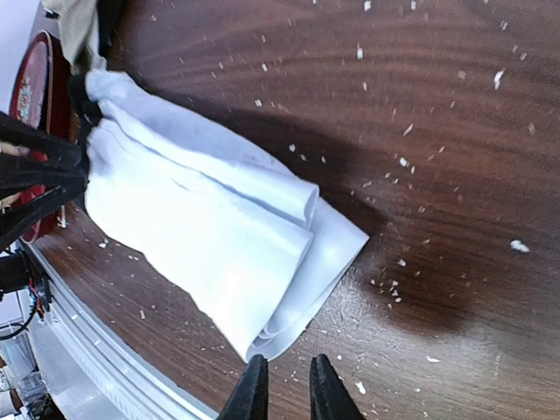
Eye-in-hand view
Distance from the claw tips to the white cloth located at (238,231) is estimated at 2.2 inches.
